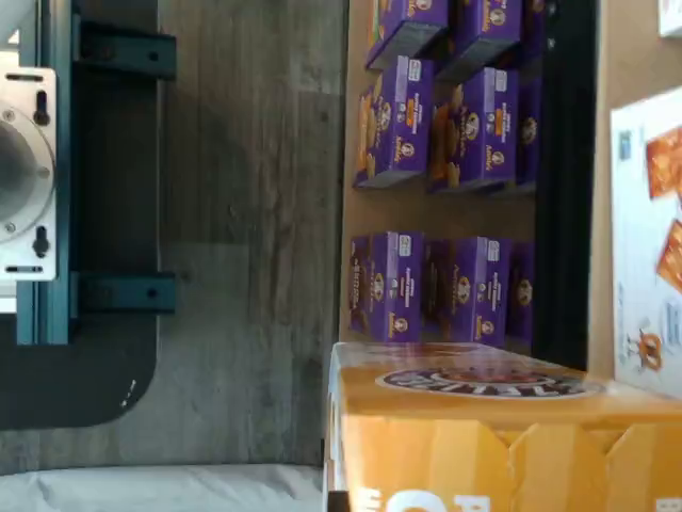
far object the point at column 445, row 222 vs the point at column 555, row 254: point at column 445, row 222
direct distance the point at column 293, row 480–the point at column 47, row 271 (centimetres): 54.3
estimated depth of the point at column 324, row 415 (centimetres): 104.7
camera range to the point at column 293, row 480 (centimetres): 98.0
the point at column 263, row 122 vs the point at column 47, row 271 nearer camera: point at column 47, row 271
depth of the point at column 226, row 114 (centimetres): 101.3
